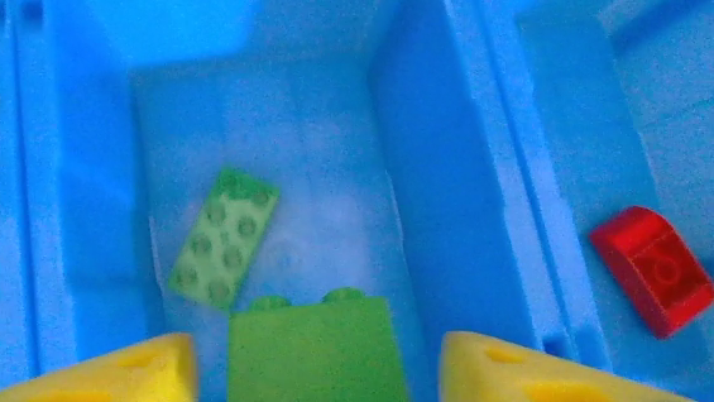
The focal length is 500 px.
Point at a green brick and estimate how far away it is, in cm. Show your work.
Location: (210, 269)
Opposite edges: (196, 299), (251, 177)
Span in the image = √((251 − 196)² + (299 − 177)²) = 134 px
Real span ≈ 6.3 cm
Distance from the camera = focal length × real span / span in the image = 500 × 6.3 / 134 = 23.5 cm
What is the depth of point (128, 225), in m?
0.212
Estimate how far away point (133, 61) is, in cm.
24.7
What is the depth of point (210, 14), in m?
0.223
